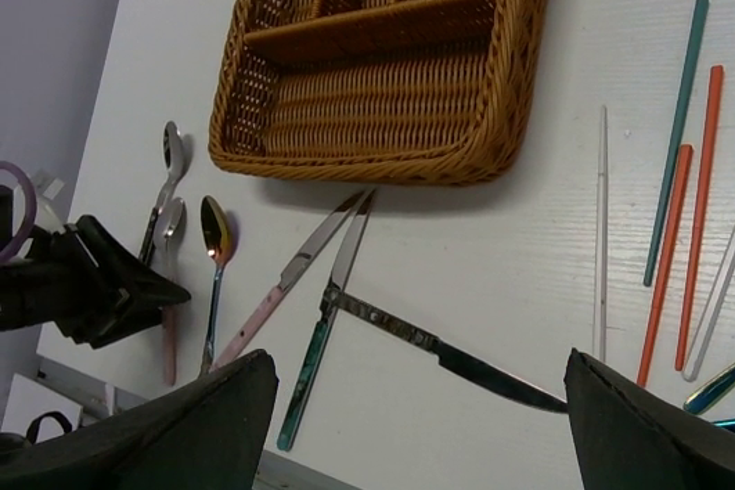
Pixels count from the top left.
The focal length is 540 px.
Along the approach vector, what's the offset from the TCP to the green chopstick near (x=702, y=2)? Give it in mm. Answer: 284
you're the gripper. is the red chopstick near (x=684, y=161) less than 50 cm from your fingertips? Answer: Yep.
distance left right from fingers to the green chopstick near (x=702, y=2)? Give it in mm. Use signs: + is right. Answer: 170
